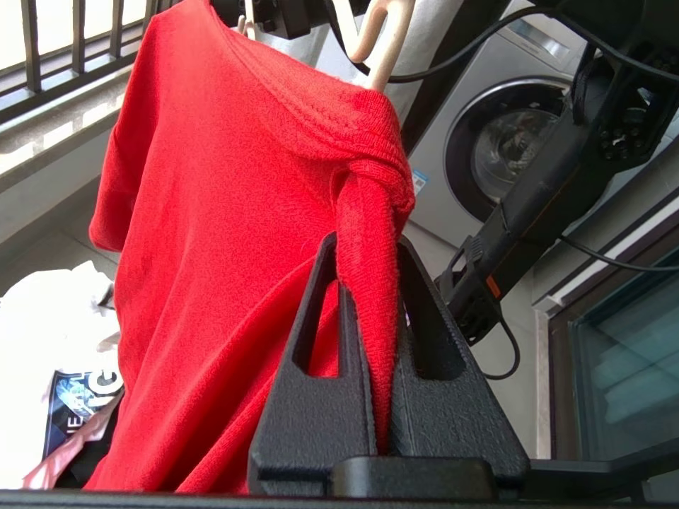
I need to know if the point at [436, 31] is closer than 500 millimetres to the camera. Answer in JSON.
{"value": false}
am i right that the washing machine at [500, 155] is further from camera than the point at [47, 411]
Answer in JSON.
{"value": true}
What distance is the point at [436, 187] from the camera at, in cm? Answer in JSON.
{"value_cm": 161.4}
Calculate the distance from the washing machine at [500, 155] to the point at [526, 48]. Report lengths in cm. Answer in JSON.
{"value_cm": 43.7}
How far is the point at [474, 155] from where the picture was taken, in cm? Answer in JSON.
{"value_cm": 153.0}
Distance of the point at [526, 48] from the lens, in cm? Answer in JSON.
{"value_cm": 127.6}
